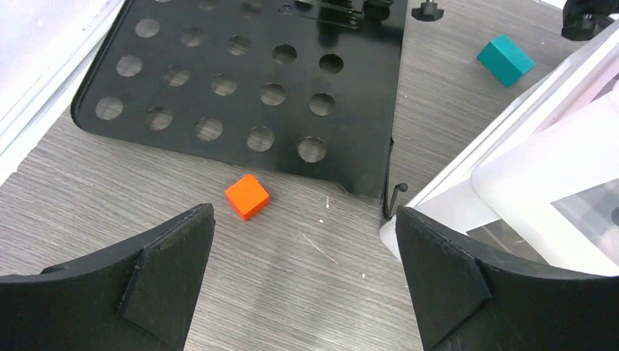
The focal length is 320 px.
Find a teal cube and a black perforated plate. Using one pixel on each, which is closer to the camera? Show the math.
Teal cube: pixel (501, 56), depth ≈ 33.2 cm
Black perforated plate: pixel (235, 82), depth ≈ 29.8 cm
Compare the depths: 29.8 < 33.2
Answer: black perforated plate
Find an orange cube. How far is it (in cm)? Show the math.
Location: (246, 194)
Opposite edges: (234, 207), (260, 186)
Span in pixels = √((260 − 234)² + (207 − 186)²) = 33 px
True span ≈ 2.6 cm
Distance from the camera = focal length × true span ÷ span in pixels = 320 × 2.6 ÷ 33 = 25.2 cm
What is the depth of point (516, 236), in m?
0.281
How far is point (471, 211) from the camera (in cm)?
16.7
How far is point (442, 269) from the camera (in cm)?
9.7
